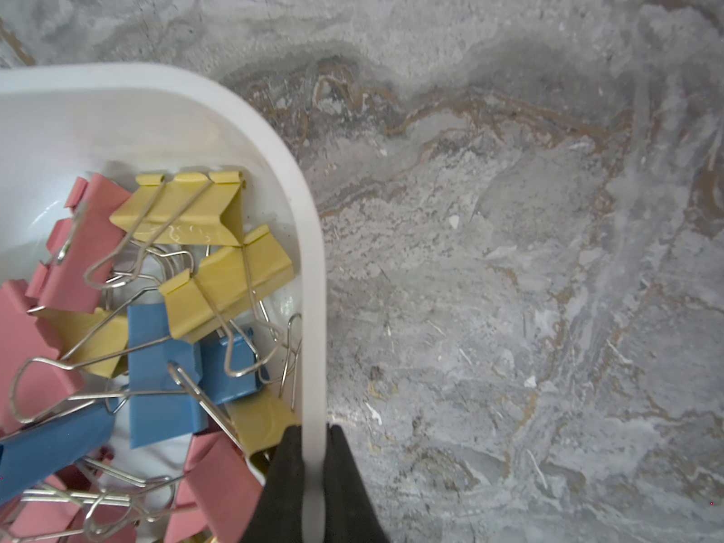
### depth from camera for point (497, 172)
159 mm

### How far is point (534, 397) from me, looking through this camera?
174 mm

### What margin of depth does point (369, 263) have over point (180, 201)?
39 mm

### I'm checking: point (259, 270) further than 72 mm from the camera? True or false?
true

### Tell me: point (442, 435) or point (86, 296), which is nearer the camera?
point (86, 296)

